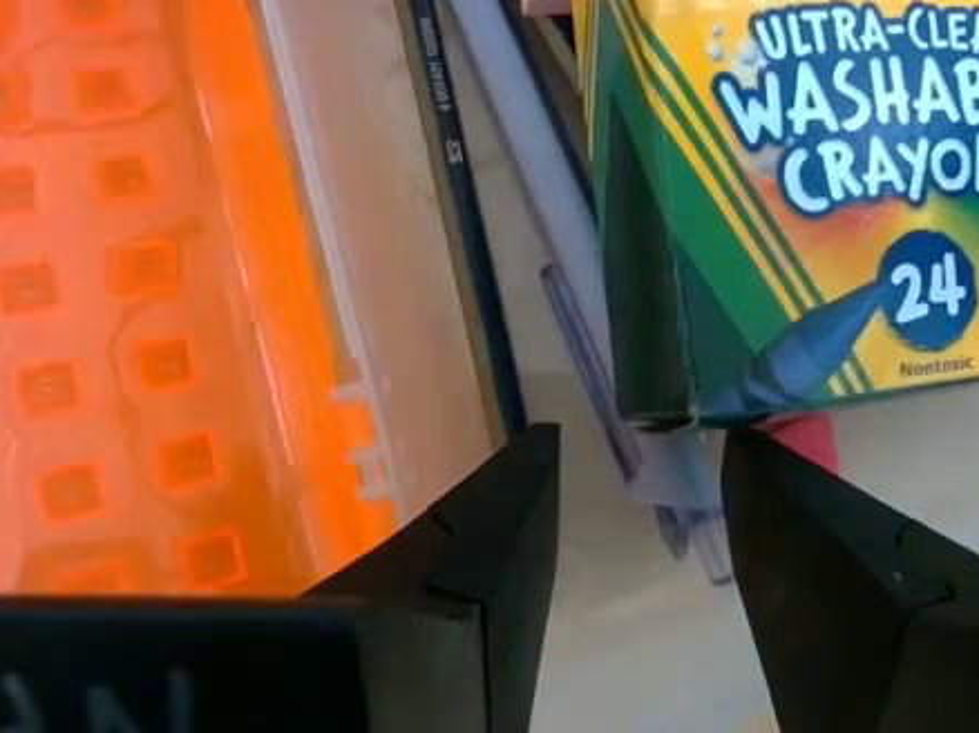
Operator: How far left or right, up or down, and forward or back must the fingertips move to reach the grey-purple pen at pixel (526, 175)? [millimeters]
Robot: left by 19 mm; up by 39 mm; forward by 31 mm
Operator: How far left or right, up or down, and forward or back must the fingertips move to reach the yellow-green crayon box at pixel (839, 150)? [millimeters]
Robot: right by 22 mm; up by 47 mm; back by 5 mm
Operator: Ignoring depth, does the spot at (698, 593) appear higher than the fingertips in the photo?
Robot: no
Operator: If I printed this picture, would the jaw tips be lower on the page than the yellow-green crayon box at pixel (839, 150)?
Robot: yes
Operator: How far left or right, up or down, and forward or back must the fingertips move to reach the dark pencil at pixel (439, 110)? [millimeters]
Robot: left by 35 mm; up by 49 mm; forward by 38 mm
